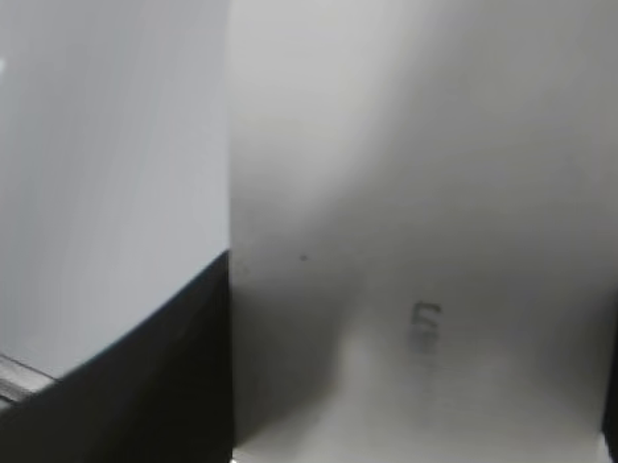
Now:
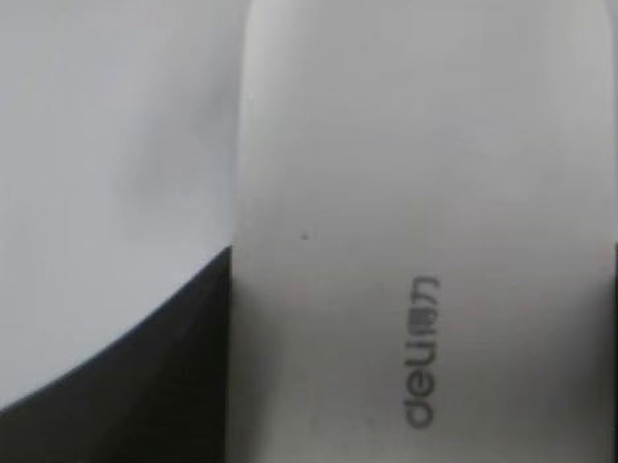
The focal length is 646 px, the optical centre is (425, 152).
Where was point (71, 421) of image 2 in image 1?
on the gripper
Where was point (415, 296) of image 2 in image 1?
moved
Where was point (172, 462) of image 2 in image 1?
on the gripper
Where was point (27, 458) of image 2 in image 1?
on the gripper
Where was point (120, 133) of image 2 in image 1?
out of view
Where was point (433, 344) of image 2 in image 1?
moved
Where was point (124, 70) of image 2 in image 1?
out of view
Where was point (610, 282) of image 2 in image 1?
on the gripper
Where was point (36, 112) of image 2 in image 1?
out of view
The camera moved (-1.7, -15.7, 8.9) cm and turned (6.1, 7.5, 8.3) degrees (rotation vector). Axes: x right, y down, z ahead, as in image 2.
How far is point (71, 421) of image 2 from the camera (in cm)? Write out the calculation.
Same point in image 1: it moves with the camera, so can't triangulate
Estimated depth: about 6.7 cm
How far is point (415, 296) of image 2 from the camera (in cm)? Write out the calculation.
Same point in image 1: it moved, so can't triangulate
Estimated depth: about 9.8 cm
